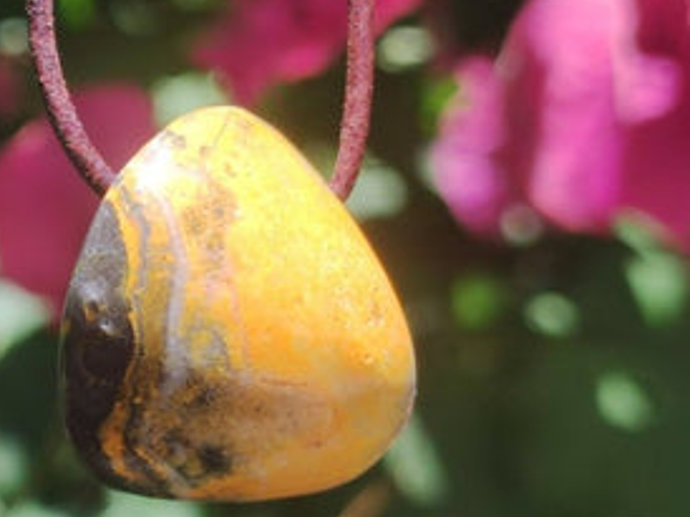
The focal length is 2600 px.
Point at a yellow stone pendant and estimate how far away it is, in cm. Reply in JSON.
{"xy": [232, 324], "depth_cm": 20.0}
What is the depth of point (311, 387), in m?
0.201
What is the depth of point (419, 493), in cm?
32.9
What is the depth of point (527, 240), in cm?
33.7
